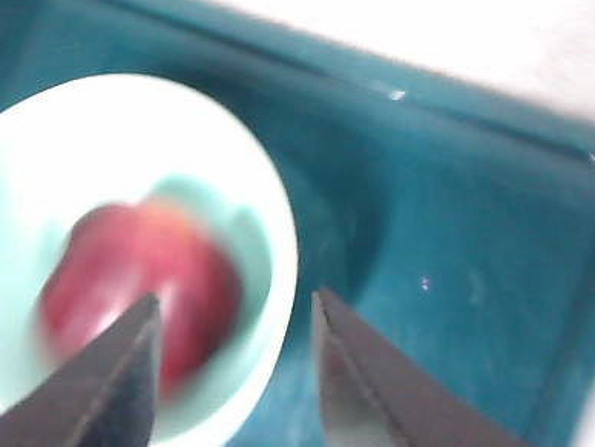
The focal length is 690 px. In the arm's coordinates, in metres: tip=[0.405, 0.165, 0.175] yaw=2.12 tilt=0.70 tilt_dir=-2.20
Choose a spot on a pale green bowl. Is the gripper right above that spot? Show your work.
Pale green bowl: pixel (95, 140)
Where the gripper would land: (345, 328)
Offset right in the picture ≈ -0.084 m
Offset up in the picture ≈ 0.066 m
Picture right, in the arm's axes = (cos(yaw), sin(yaw)) = (cos(2.12), sin(2.12)) = (-0.522, 0.853)
Picture up, in the arm's axes = (-sin(yaw), cos(yaw)) = (-0.853, -0.522)
Move = offset right × picture right + offset up × picture up = -0.084 × (-0.522, 0.853) + 0.066 × (-0.853, -0.522) = (-0.012, -0.106) m
Target = tip + move = (0.405, 0.165) + (-0.012, -0.106) = (0.393, 0.059) m
Length of the move = √((-0.012)² + (-0.106)²) = 0.107 m
Lined up (within 0.02 m)? 0.107 ≥ 0.02, so no
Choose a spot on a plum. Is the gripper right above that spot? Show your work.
Plum: pixel (126, 252)
Where the gripper would land: (345, 328)
Offset right in the picture ≈ -0.061 m
Offset up in the picture ≈ 0.022 m
Picture right, in the arm's axes = (cos(yaw), sin(yaw)) = (cos(2.12), sin(2.12)) = (-0.522, 0.853)
Picture up, in the arm's axes = (-sin(yaw), cos(yaw)) = (-0.853, -0.522)
Move = offset right × picture right + offset up × picture up = -0.061 × (-0.522, 0.853) + 0.022 × (-0.853, -0.522) = (0.013, -0.064) m
Target = tip + move = (0.405, 0.165) + (0.013, -0.064) = (0.418, 0.101) m
Length of the move = √(0.013² + (-0.064)²) = 0.065 m
Lined up (within 0.02 m)? 0.065 ≥ 0.02, so no
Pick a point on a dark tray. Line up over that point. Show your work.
Dark tray: pixel (477, 220)
Where the gripper would land: (345, 328)
Offset right in the picture ≈ 0.047 m
Offset up in the picture ≈ 0.037 m
Picture right, in the arm's axes = (cos(yaw), sin(yaw)) = (cos(2.12), sin(2.12)) = (-0.522, 0.853)
Picture up, in the arm's axes = (-sin(yaw), cos(yaw)) = (-0.853, -0.522)
Move = offset right × picture right + offset up × picture up = 0.047 × (-0.522, 0.853) + 0.037 × (-0.853, -0.522) = (-0.056, 0.021) m
Target = tip + move = (0.405, 0.165) + (-0.056, 0.021) = (0.349, 0.186) m
Length of the move = √((-0.056)² + 0.021²) = 0.060 m
Lined up already (within 0.02 m)? 0.060 ≥ 0.02, so no
